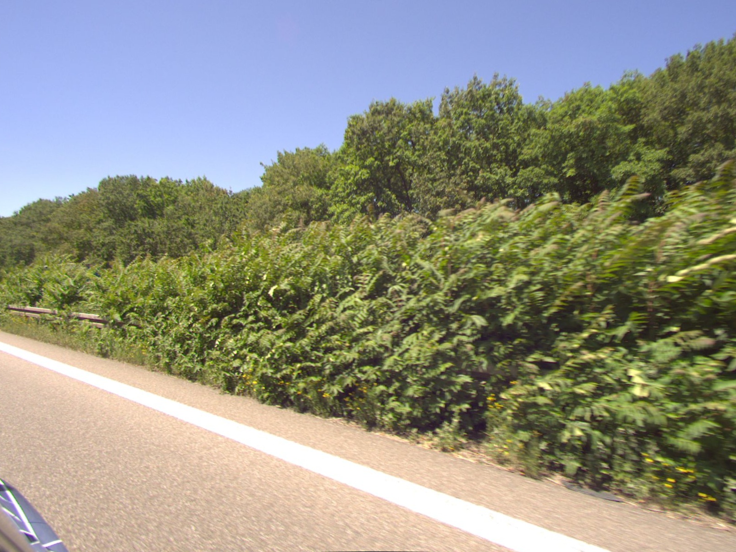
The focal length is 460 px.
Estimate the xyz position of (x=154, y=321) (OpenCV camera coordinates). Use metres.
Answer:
(-3.94, 0.83, 8.60)

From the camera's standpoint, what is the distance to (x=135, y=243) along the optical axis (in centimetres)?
6686

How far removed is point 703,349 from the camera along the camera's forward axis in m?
3.31

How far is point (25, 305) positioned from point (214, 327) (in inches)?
414

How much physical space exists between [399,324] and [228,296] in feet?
10.9

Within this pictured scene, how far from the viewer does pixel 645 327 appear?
3.35 metres

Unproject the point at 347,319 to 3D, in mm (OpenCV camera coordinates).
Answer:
(-226, 474, 5090)

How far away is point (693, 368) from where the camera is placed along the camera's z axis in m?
3.16

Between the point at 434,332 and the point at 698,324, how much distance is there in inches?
91.7

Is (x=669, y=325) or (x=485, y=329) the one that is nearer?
(x=669, y=325)

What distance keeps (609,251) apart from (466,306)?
1394 millimetres

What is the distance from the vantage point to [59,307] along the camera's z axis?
12173 millimetres

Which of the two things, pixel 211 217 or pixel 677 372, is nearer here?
pixel 677 372

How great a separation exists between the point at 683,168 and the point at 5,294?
124 ft

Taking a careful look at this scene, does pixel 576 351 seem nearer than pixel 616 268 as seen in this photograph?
Yes

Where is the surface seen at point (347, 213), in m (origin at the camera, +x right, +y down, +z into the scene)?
(-2.01, -6.25, 47.11)

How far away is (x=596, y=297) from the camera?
3814 millimetres

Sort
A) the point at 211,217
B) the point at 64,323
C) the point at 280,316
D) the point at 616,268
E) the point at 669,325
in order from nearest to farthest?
the point at 669,325 < the point at 616,268 < the point at 280,316 < the point at 64,323 < the point at 211,217

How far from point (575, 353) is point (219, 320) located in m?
5.62

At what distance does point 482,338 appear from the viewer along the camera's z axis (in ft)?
14.3

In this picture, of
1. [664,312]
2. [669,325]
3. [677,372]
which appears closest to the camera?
[677,372]

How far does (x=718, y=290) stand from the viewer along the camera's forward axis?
3358 mm

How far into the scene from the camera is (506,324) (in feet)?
13.2
